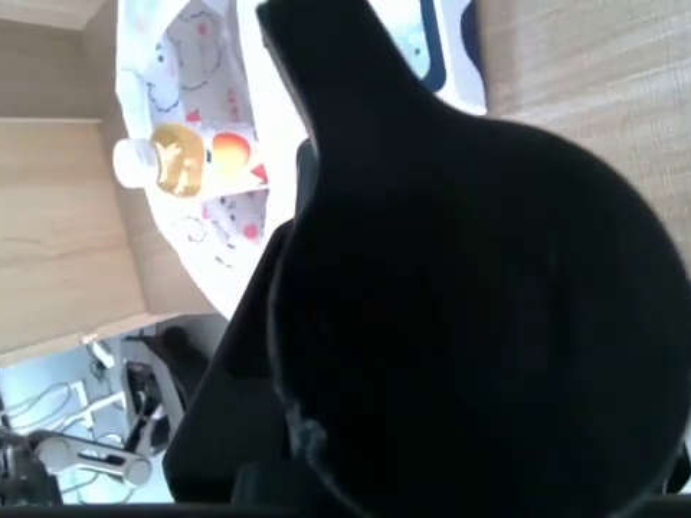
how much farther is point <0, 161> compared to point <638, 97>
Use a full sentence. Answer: The distance from the camera to point <0, 161> minus the distance to point <638, 97> comes out to 34.1 cm.
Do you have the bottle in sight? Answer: Yes.
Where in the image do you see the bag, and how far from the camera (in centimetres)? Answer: <203, 229>, 47.2 cm
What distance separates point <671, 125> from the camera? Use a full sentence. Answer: The picture puts point <671, 125> at a depth of 29.5 cm.
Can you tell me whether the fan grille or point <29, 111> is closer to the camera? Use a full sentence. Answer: The camera can't see the fan grille from here.
